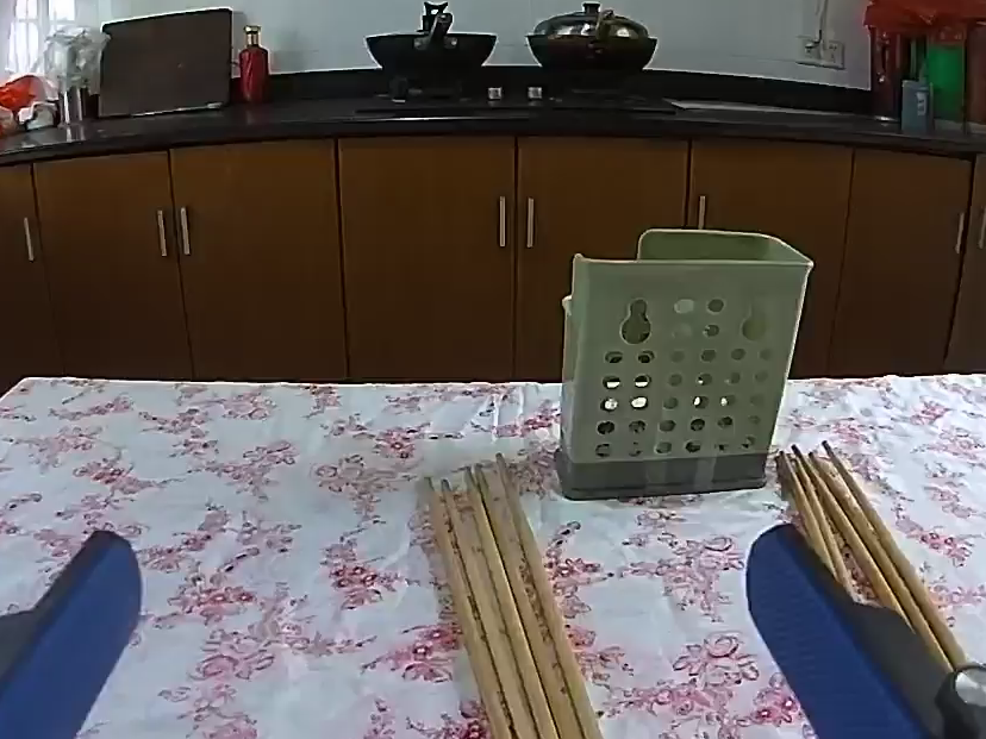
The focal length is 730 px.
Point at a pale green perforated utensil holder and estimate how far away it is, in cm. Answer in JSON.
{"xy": [678, 379], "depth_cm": 37.8}
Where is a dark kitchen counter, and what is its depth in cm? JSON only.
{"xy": [453, 111], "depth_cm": 149.2}
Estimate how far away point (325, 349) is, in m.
1.612
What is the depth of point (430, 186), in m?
1.482
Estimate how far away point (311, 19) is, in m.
1.872
